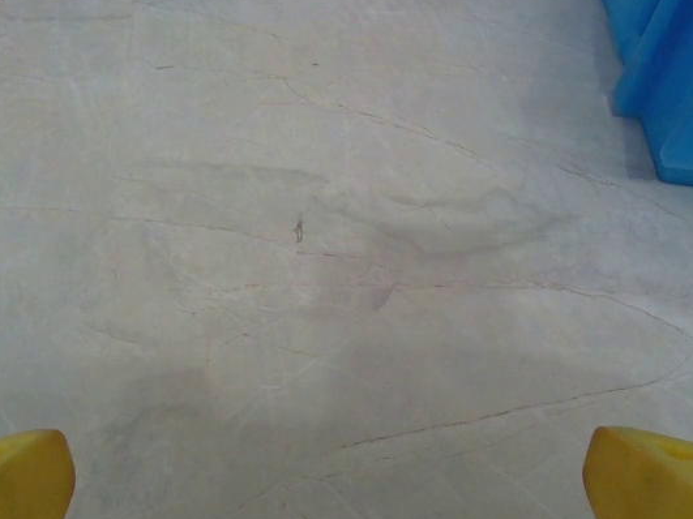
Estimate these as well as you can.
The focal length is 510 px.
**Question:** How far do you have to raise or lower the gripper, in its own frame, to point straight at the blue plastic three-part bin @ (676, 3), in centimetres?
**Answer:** 7.7 up

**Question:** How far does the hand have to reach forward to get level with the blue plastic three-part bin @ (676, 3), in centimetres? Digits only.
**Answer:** 14.6

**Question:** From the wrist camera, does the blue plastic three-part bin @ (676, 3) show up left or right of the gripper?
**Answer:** right

